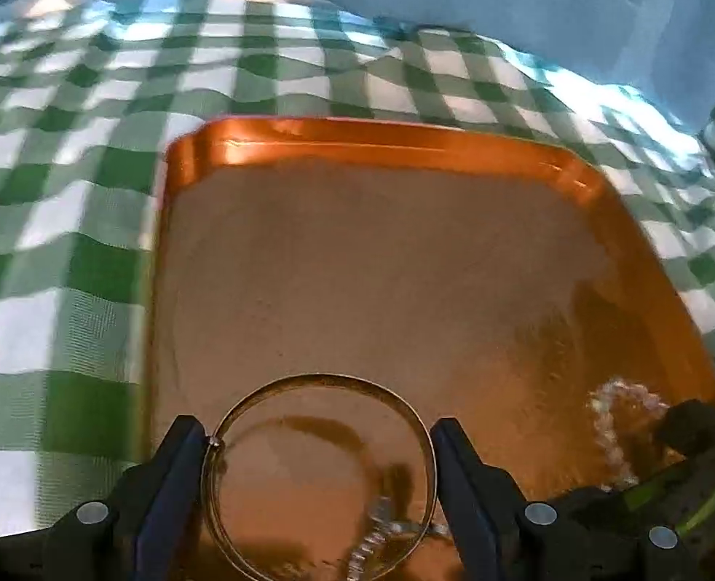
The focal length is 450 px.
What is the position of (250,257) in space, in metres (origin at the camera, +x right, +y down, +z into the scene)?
(-0.042, -0.013, 0.171)

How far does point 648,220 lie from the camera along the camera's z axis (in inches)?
10.42

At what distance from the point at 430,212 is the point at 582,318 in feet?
0.292

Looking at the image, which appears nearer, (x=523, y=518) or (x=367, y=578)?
(x=523, y=518)

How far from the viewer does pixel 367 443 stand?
0.441 ft

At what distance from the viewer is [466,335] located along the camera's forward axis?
0.171 meters

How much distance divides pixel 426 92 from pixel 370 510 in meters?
0.263

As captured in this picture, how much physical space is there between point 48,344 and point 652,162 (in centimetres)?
46.3

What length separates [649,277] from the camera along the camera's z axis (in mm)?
212

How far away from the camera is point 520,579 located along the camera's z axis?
0.206 feet

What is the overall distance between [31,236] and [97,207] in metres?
0.031

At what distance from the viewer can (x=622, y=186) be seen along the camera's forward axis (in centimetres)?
28.3

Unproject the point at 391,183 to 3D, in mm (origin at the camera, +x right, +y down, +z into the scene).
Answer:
(17, -53, 217)

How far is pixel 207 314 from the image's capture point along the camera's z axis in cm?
15.0

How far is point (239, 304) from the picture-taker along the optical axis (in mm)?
156

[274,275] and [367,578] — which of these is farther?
[274,275]

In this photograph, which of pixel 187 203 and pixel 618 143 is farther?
pixel 618 143
